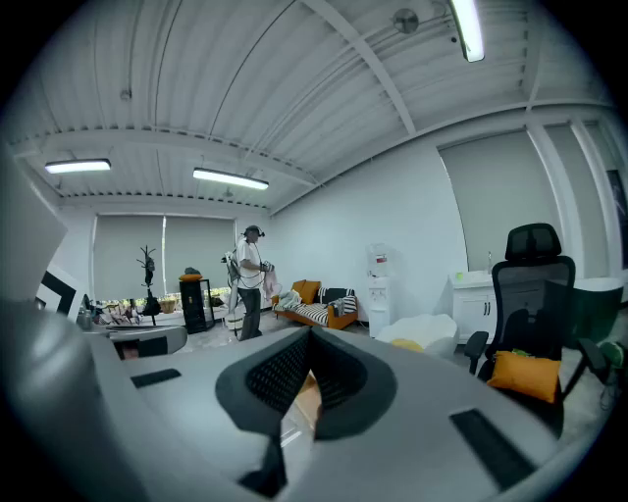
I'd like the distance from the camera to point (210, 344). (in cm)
184.1 centimeters
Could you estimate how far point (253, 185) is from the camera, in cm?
208.3 centimeters
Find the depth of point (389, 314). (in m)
1.653 meters
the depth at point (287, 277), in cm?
354.1 centimeters
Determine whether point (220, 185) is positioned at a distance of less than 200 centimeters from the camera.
no
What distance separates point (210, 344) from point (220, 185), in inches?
109.7 inches
